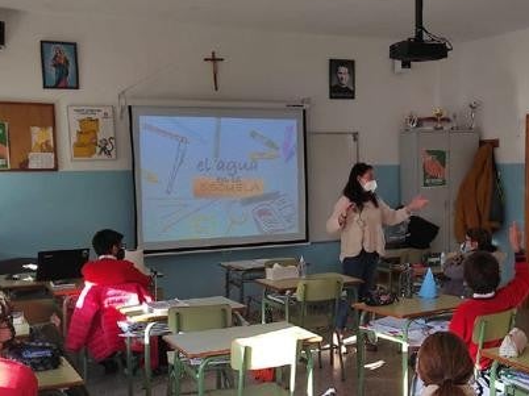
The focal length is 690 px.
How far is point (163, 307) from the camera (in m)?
4.39
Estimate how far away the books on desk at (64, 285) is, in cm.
525.0
